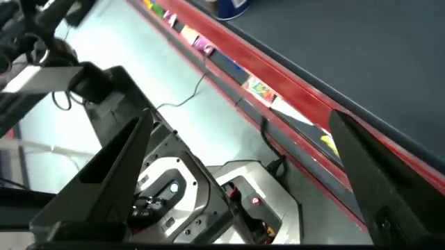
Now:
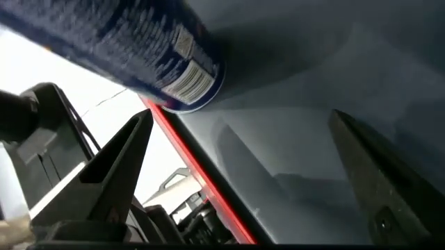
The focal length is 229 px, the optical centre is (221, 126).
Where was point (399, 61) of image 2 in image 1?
out of view
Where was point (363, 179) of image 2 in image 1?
on the gripper
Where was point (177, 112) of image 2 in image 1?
[228, 17]
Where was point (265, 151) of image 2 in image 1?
[278, 19]
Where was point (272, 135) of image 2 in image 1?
[281, 12]
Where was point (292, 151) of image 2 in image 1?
[292, 15]
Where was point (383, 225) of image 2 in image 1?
on the gripper
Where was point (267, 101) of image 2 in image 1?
out of view
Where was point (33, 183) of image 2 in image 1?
[108, 131]
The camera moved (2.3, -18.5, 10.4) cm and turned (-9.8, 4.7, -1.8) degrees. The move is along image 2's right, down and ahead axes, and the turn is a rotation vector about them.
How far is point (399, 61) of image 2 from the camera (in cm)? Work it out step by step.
Same point in image 1: out of view, so can't triangulate
Estimated depth ≈ 12.8 cm
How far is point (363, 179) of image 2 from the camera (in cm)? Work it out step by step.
Same point in image 1: it moves with the camera, so can't triangulate
Estimated depth ≈ 9.2 cm
